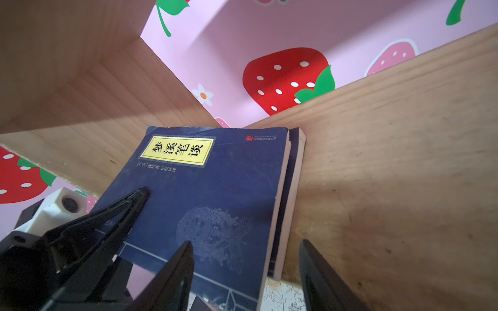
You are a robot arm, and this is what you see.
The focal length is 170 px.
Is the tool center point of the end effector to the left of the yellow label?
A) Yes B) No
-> B)
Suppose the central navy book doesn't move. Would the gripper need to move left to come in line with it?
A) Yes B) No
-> A)
